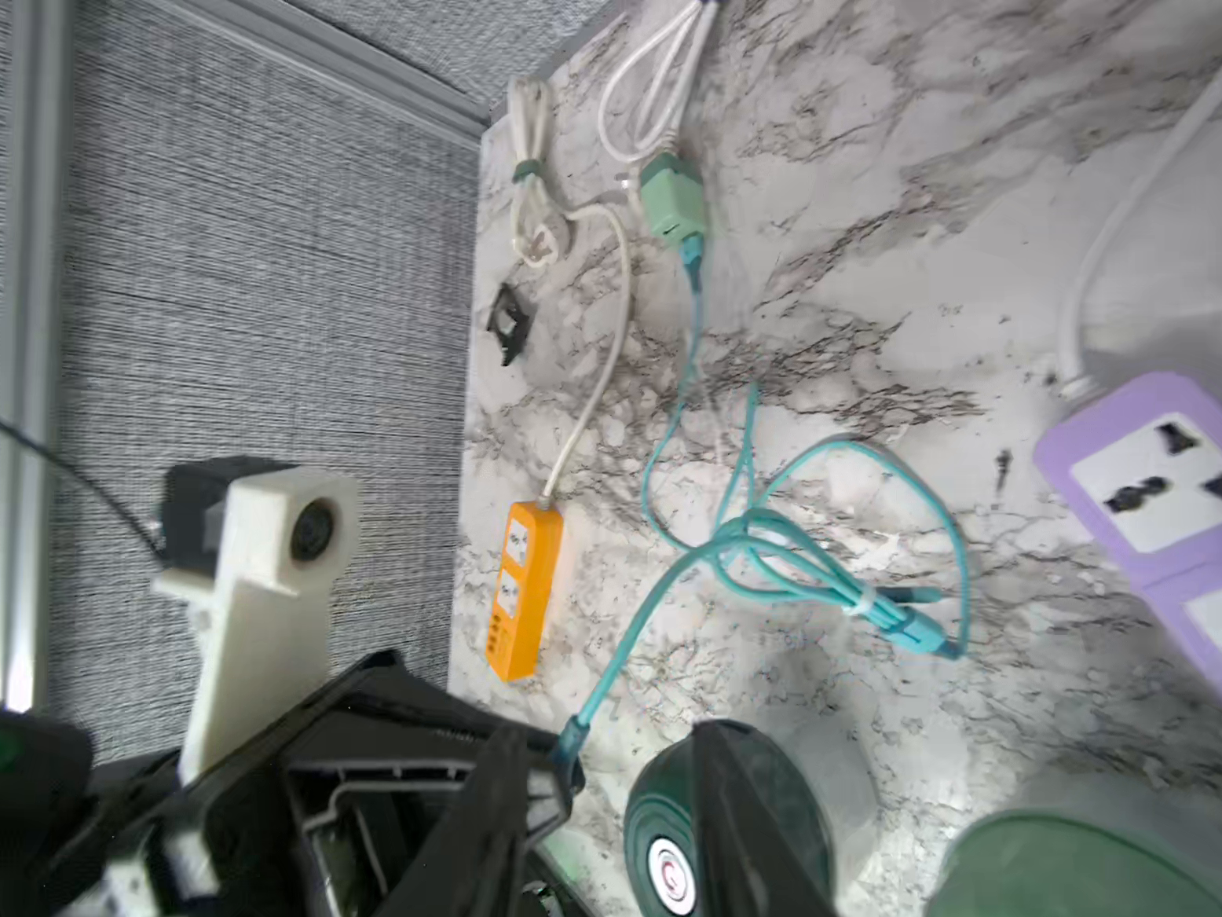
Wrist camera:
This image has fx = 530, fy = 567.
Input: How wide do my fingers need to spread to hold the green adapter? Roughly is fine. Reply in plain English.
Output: 0.04 metres or so.
